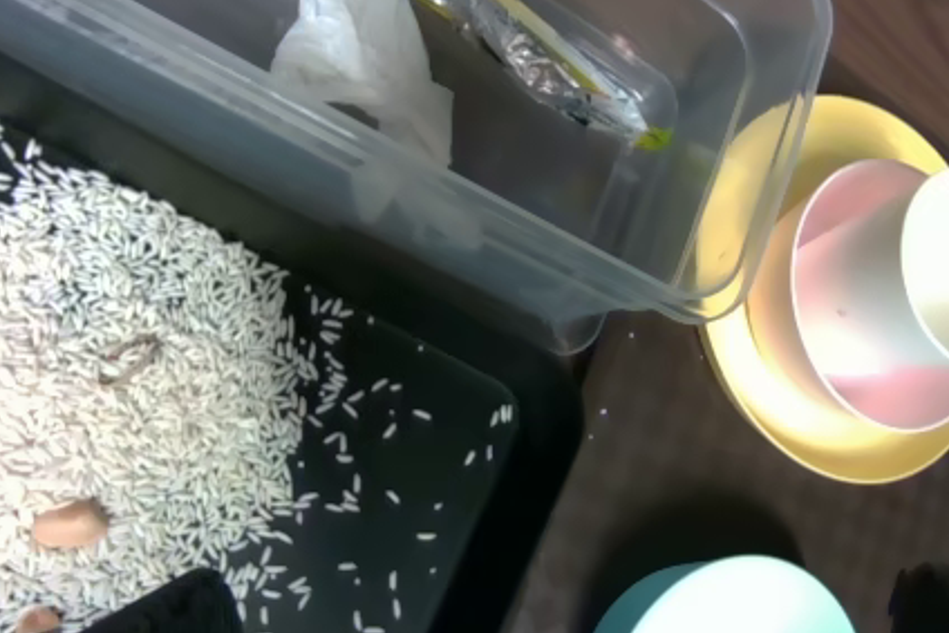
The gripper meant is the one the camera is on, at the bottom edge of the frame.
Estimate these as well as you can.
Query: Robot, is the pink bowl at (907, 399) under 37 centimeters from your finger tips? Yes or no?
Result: yes
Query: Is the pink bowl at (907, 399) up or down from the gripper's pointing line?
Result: down
